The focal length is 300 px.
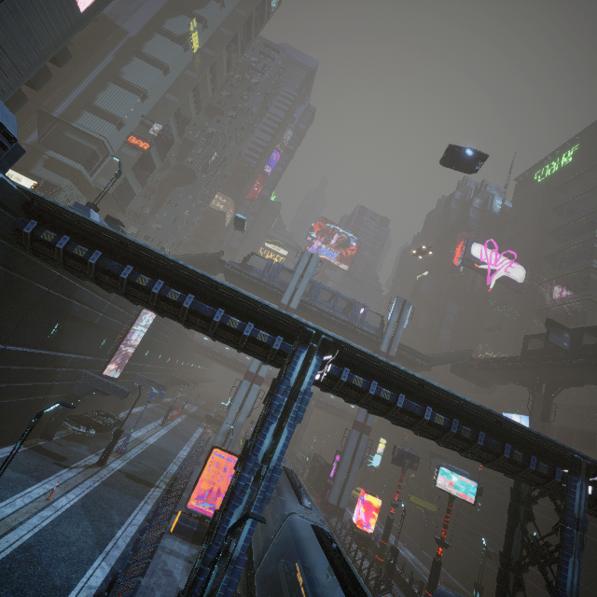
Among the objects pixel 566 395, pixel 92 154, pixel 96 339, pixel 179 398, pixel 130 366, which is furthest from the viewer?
pixel 179 398

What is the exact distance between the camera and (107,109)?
4156 centimetres

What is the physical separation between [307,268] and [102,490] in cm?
2914

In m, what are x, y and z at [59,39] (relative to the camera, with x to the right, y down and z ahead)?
(-16.87, -18.25, 21.05)

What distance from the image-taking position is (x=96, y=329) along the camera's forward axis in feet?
71.2

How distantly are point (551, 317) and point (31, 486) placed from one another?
6866cm

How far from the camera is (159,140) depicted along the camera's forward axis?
1858 inches

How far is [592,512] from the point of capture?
14.5 meters

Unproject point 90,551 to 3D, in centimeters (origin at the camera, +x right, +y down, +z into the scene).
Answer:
(-897, 1094, 1290)

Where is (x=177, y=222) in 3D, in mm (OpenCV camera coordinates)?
(-24547, -15448, 60656)

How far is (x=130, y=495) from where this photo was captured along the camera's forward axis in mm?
18578

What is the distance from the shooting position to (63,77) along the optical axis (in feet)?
136

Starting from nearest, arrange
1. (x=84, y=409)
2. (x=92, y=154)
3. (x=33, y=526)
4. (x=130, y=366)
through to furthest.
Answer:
(x=33, y=526)
(x=84, y=409)
(x=130, y=366)
(x=92, y=154)

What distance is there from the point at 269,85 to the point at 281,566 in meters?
89.8

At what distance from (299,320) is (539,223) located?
75.4 meters

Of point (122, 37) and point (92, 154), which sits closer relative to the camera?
point (92, 154)

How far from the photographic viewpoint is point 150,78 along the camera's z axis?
4416cm

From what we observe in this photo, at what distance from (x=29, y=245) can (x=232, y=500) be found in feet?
41.2

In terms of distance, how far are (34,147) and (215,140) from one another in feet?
110

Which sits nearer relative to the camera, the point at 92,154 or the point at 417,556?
the point at 417,556

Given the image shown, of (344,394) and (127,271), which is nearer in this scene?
(127,271)

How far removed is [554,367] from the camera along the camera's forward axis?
31719mm

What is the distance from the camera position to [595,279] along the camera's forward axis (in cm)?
4872
